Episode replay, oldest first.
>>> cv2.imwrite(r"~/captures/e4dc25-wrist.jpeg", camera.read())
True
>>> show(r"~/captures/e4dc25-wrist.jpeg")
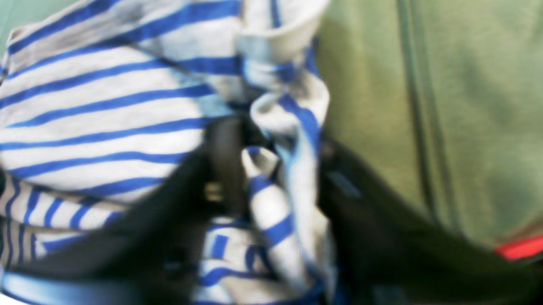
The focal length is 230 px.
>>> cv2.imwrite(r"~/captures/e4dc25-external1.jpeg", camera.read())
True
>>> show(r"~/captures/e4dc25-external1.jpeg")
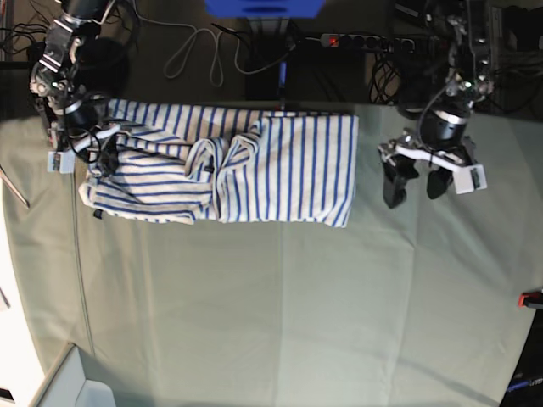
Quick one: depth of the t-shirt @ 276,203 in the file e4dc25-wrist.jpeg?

3.4 in

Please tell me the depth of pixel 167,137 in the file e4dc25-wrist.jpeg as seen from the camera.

4.5 in

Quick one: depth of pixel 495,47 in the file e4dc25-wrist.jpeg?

4.0 in

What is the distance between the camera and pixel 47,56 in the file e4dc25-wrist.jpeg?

5.4 in

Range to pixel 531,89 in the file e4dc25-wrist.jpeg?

3.8 in

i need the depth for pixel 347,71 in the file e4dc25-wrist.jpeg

4.5 in

